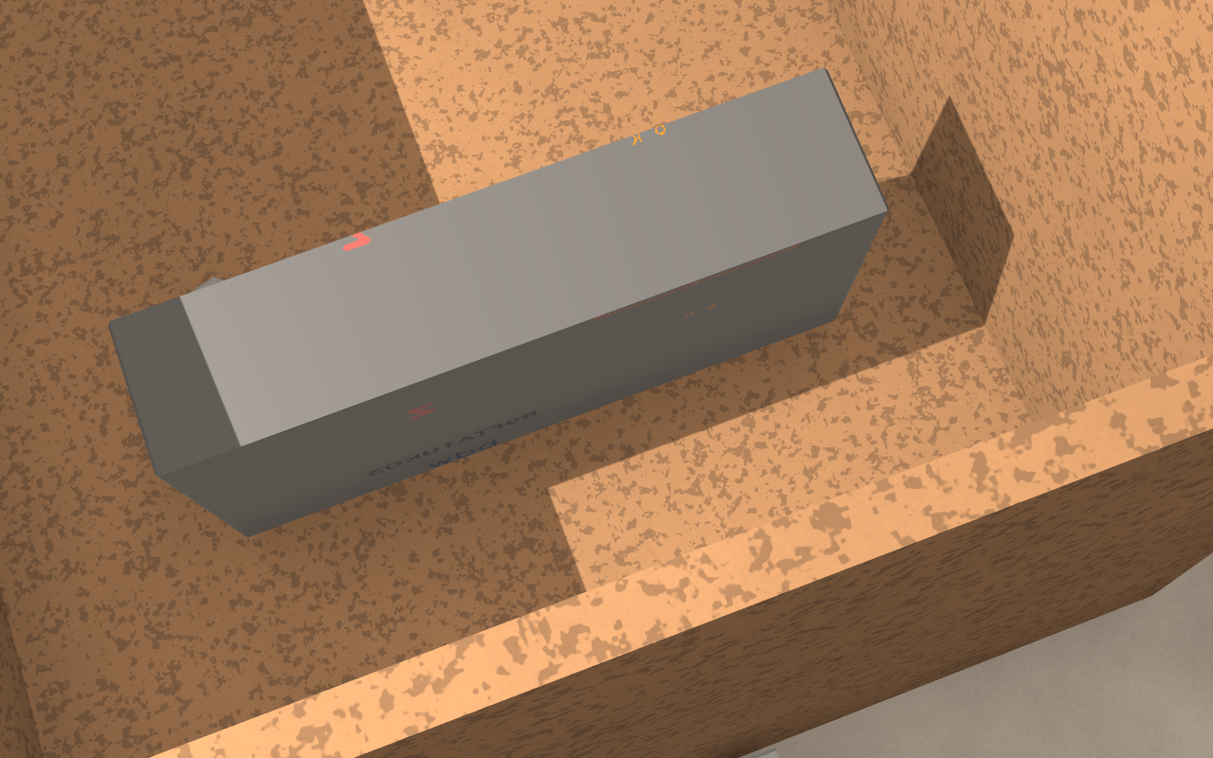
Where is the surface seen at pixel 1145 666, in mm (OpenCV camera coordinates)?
(142, 76, 430)

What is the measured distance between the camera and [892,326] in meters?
0.461

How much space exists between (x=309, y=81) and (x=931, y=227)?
7.51 inches

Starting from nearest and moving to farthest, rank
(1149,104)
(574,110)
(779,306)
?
(1149,104) → (779,306) → (574,110)

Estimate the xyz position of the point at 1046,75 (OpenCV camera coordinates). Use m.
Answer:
(0.097, -0.067, 0.358)

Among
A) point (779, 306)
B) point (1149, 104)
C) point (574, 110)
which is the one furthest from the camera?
point (574, 110)

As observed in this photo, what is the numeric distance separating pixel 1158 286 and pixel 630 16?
0.689ft

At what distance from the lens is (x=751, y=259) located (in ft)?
1.216

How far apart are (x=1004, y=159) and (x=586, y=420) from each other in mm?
134

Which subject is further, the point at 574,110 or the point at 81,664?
the point at 574,110

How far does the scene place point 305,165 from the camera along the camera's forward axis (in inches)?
19.06

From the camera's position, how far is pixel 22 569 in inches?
17.59

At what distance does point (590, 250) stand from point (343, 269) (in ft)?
0.185

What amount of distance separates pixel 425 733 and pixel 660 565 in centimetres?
3.9

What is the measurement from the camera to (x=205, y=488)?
38.3 centimetres

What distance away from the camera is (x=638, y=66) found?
0.491 m

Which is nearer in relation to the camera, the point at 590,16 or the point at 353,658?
the point at 353,658

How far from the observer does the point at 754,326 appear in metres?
0.433

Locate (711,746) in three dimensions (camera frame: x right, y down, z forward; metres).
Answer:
(0.024, 0.084, 0.372)

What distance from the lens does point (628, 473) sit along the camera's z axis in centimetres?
45.0

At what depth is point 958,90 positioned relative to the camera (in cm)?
41.4

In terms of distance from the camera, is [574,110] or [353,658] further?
[574,110]

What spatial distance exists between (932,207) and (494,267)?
0.155 metres
